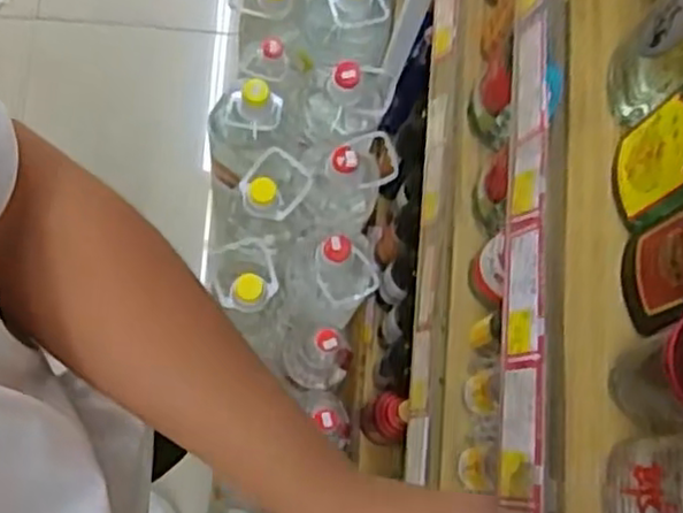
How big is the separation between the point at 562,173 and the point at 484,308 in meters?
0.24

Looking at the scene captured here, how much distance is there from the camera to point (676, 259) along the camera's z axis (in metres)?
0.48

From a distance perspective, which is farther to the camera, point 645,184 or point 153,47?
point 153,47

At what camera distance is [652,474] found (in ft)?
1.48

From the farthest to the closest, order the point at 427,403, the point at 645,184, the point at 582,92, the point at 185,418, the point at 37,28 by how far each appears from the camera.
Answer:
the point at 37,28 > the point at 427,403 > the point at 582,92 > the point at 645,184 > the point at 185,418

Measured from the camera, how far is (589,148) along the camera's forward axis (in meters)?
0.58

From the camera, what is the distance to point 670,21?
1.655 feet

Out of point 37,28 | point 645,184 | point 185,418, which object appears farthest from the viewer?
point 37,28

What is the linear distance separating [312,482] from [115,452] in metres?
0.14

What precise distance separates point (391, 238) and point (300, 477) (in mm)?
1023

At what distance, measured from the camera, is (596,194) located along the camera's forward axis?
0.57 metres

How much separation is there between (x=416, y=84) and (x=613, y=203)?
32.98 inches

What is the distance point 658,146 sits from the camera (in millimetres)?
504

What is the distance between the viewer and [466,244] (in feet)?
2.80

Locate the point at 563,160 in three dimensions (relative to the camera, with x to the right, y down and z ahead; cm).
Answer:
(16.0, -6.9, 60.0)

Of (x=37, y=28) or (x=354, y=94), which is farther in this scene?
(x=37, y=28)

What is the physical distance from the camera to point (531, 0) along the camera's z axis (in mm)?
621

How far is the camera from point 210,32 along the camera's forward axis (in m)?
1.66

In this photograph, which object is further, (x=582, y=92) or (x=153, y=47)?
(x=153, y=47)

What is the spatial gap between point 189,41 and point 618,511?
140.5 centimetres

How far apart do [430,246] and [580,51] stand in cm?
31.4

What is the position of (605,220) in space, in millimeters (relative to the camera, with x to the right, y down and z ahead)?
(180, -23, 567)

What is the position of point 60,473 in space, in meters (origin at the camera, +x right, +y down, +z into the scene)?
(-0.134, 0.103, 0.346)
